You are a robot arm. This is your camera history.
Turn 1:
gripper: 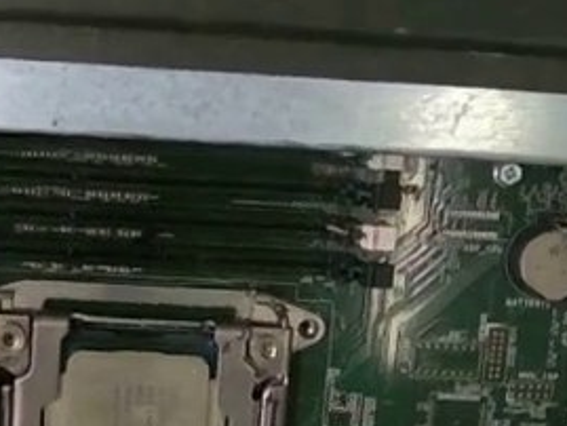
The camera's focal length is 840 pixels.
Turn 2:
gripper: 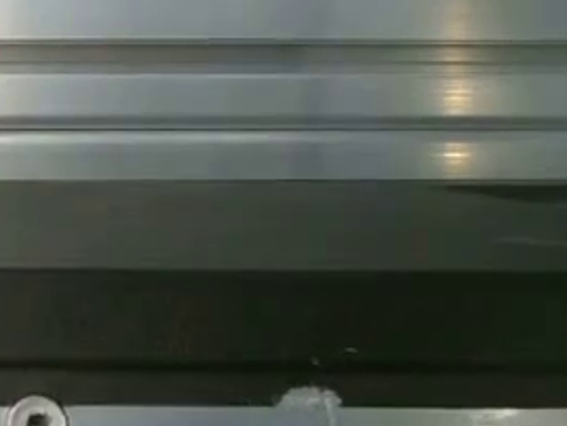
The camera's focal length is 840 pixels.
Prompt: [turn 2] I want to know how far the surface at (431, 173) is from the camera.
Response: ~0.263 m.

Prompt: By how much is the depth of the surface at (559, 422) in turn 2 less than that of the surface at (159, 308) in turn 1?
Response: 0.153 m.

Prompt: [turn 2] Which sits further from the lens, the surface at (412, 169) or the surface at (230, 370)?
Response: The surface at (412, 169).

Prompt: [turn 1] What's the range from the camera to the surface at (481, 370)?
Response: ~0.254 m.

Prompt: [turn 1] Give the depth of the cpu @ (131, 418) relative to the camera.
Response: ~0.227 m.

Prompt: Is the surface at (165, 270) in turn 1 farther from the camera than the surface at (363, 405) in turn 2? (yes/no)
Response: Yes.

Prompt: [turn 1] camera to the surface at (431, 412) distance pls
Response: ~0.253 m.

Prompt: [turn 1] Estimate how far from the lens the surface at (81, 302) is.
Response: ~0.226 m.

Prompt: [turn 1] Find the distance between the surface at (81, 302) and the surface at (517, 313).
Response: ~0.125 m.

